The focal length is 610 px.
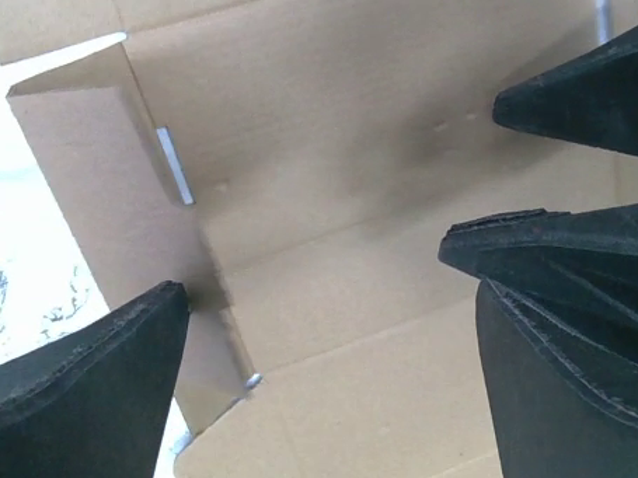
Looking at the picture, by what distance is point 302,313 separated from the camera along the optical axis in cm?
25.2

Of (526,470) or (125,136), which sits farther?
(125,136)

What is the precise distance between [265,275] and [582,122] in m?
0.131

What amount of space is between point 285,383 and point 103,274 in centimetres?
8.8

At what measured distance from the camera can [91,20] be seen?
7.67 inches

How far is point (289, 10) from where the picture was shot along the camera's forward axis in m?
0.206

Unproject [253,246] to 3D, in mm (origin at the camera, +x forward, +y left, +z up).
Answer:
(236, 25, -3)

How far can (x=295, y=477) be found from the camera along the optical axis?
28.5 cm

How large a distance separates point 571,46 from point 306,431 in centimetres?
19.9

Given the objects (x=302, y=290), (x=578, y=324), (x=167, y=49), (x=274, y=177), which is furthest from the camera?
(x=302, y=290)

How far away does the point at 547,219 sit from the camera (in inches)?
6.46

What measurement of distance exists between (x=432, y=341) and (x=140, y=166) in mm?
146

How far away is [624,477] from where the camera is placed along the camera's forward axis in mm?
67

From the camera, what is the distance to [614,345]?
172 millimetres

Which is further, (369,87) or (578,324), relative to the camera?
(369,87)

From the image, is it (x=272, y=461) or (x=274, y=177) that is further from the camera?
(x=272, y=461)

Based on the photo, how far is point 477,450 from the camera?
305 millimetres

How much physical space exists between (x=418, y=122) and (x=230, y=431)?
152mm

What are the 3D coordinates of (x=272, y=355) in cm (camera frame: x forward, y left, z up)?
(25.7, 1.9, -4.8)

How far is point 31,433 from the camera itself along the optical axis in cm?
8.0

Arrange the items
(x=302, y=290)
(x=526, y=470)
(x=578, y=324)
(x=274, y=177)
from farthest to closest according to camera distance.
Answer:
(x=302, y=290) > (x=274, y=177) > (x=578, y=324) > (x=526, y=470)

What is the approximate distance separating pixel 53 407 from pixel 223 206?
0.146 metres

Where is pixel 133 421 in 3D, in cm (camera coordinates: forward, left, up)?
(11.6, 3.4, -3.4)
